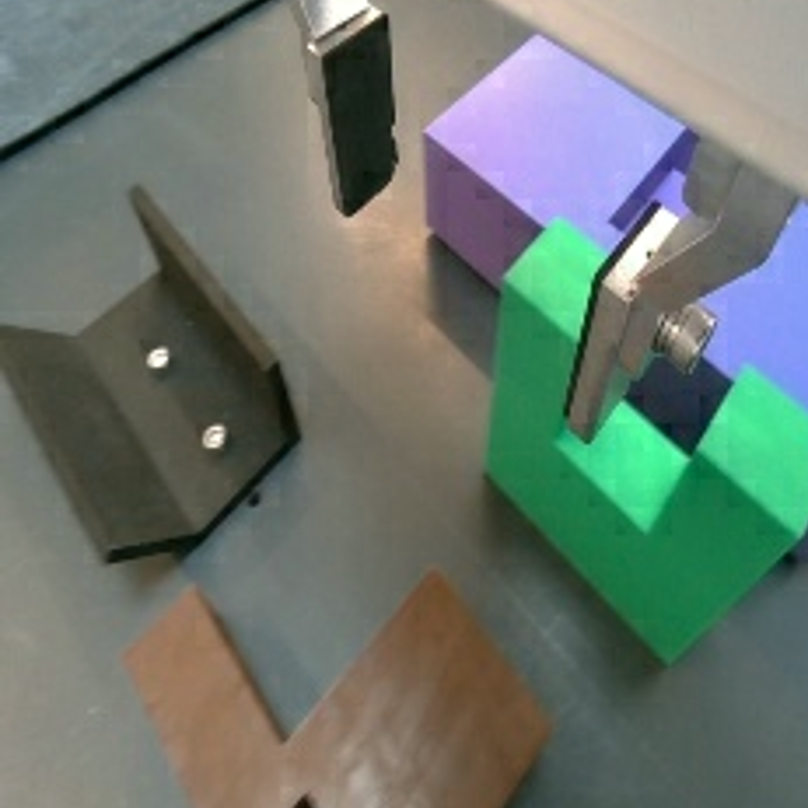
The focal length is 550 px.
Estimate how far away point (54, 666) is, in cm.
22.2
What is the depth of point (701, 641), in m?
0.225
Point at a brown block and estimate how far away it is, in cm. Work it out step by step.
Position in the image: (431, 732)
Opposite edges: (159, 725), (536, 703)
Size in the image = √((536 − 159)² + (725 − 703)²) = 378 px
Physical size ≈ 12.9 cm
Depth = focal length × physical size / size in the image = 550 × 12.9 / 378 = 18.8 cm
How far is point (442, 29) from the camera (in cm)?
41.8
